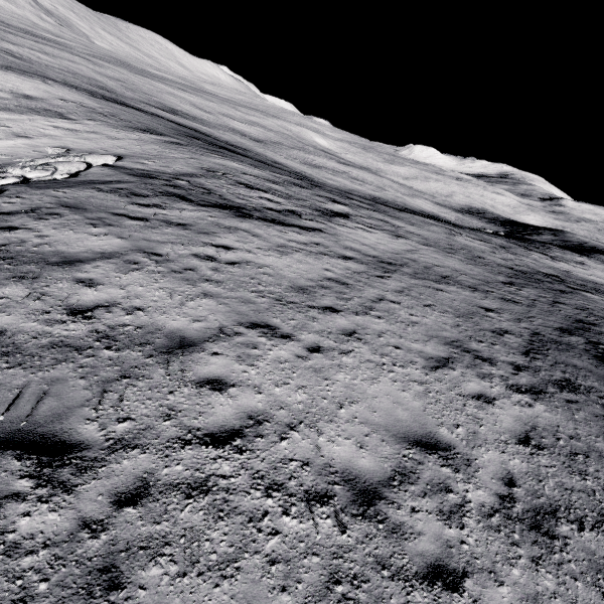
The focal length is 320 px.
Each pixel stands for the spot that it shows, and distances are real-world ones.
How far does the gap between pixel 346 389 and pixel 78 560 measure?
4438mm

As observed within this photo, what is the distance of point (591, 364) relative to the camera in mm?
10003

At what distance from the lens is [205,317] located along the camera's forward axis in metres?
7.10

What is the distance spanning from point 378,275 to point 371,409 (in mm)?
6959

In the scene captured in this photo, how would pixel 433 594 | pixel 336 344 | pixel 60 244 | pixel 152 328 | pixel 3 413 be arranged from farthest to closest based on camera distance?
1. pixel 60 244
2. pixel 336 344
3. pixel 152 328
4. pixel 3 413
5. pixel 433 594

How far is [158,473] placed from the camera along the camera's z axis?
13.8ft

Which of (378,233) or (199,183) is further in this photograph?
(378,233)

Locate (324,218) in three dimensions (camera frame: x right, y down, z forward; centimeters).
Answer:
(121, -442, 1702)

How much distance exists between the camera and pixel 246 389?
569cm

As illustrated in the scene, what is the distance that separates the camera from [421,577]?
3961 millimetres

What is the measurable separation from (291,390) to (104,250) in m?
6.50

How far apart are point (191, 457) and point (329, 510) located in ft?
6.56

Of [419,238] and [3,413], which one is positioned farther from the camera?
[419,238]

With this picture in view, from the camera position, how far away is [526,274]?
1986 cm

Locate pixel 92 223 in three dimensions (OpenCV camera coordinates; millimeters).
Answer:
(-6326, -2361, 9725)

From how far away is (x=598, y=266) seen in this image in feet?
126

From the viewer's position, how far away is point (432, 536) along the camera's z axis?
4.42 m

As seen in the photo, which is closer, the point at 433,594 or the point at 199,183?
the point at 433,594

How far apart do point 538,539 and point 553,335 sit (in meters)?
8.96

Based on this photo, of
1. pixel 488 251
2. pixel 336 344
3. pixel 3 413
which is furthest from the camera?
pixel 488 251

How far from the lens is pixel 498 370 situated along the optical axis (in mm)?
8355

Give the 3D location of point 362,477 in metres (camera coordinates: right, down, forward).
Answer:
(0.92, 2.63, 4.87)

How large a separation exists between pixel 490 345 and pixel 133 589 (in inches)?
382
